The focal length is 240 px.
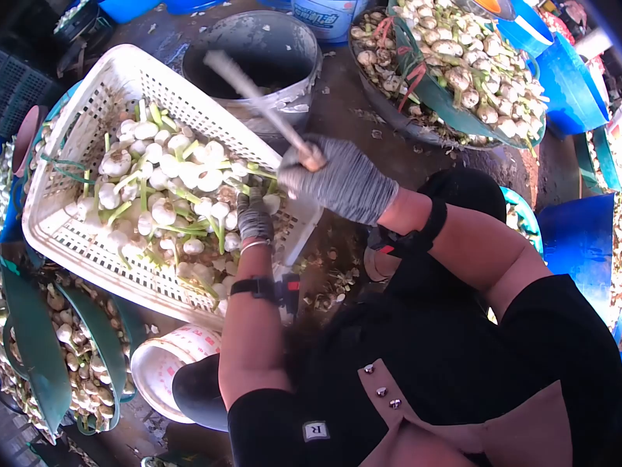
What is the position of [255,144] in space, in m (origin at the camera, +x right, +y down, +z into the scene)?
(-0.099, -0.160, 0.402)

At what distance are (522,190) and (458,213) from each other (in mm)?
903

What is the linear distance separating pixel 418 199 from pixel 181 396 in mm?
455

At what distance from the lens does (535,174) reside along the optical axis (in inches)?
27.49

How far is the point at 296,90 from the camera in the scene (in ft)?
1.24

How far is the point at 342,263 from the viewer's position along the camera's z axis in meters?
0.70

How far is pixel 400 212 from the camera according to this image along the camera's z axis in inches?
9.77

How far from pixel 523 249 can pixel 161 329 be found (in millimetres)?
984

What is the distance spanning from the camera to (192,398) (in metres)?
0.28

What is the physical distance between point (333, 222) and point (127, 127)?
1.968ft

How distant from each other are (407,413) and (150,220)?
0.52m

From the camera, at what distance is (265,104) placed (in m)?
0.38

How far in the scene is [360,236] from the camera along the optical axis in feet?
2.30

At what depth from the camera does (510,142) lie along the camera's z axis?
1.219 ft

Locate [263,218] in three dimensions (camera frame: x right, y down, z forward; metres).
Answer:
(-0.101, -0.031, 0.507)

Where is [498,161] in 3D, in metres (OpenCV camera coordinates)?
(0.768, -0.303, 0.725)

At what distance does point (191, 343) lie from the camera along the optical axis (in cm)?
53.0
